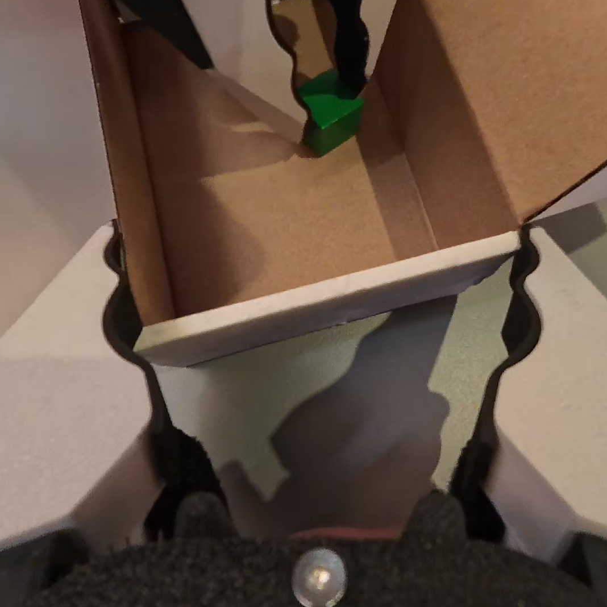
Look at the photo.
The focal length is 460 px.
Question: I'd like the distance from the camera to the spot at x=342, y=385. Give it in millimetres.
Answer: Roughly 163 mm from the viewpoint.

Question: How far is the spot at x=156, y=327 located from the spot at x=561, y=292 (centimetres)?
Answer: My estimate is 9.3 cm.

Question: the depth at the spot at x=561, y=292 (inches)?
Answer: Somewhere near 3.8 in.

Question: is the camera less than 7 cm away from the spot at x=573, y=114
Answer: nope

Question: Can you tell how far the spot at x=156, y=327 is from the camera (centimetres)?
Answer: Depth: 11.3 cm.

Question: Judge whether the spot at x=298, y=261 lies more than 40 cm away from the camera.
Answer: nope

